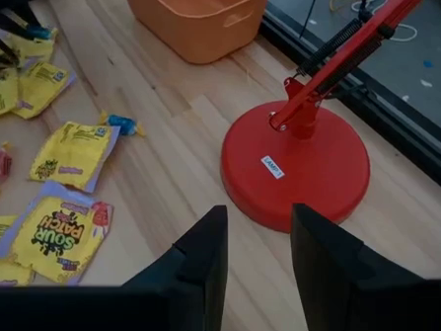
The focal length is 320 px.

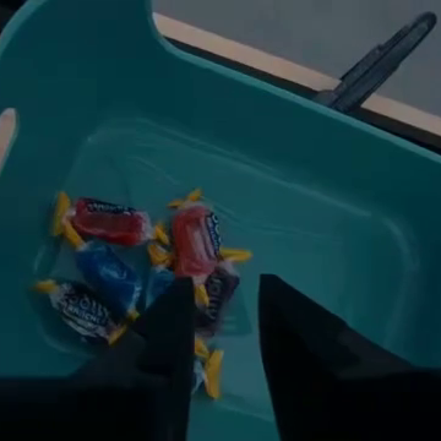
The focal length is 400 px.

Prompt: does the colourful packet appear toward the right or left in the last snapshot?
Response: left

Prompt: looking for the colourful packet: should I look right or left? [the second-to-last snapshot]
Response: left

